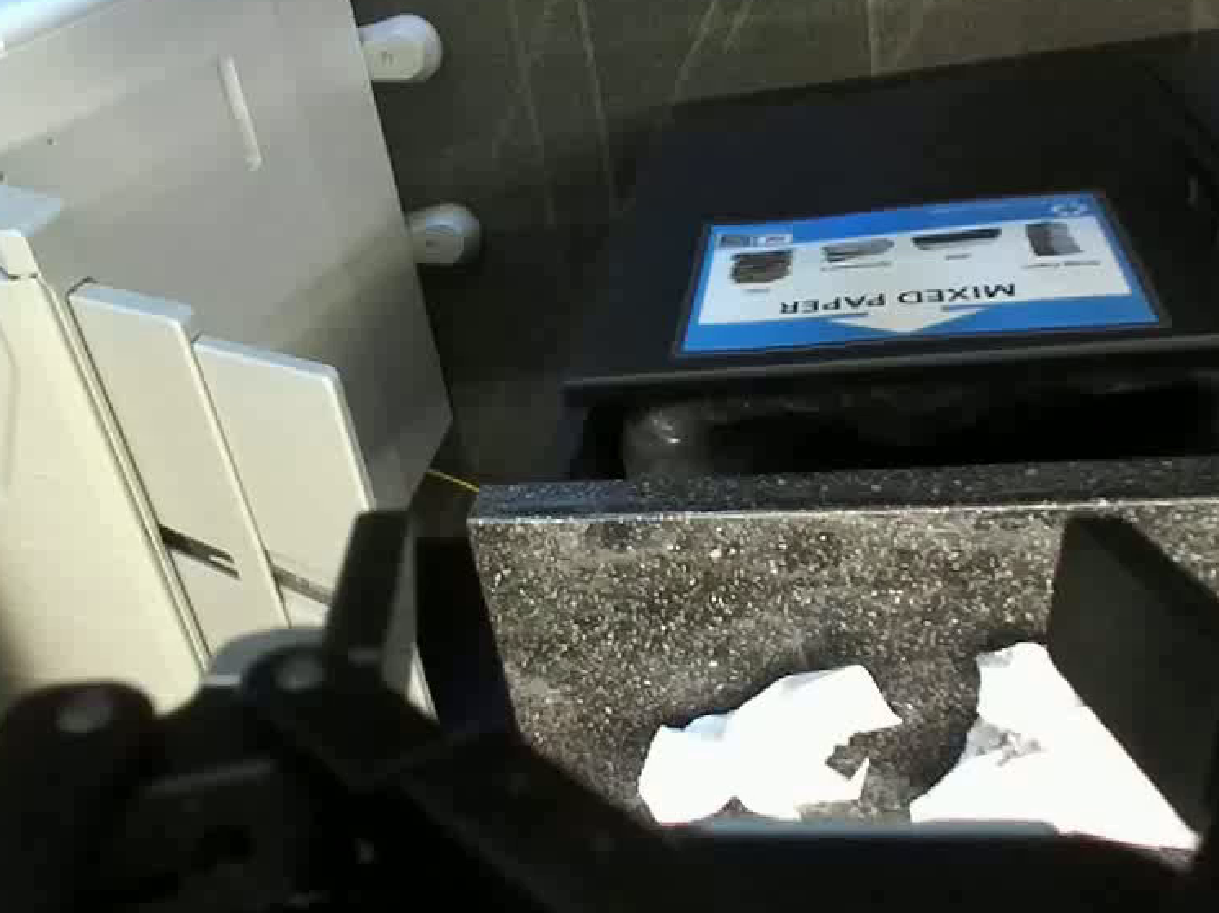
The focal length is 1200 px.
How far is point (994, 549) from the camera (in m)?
0.572
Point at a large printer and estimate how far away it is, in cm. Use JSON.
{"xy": [113, 200], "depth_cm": 92.9}
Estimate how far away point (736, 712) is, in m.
0.655
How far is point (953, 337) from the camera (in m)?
0.731
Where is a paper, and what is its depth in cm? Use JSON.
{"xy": [768, 745], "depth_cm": 64.4}
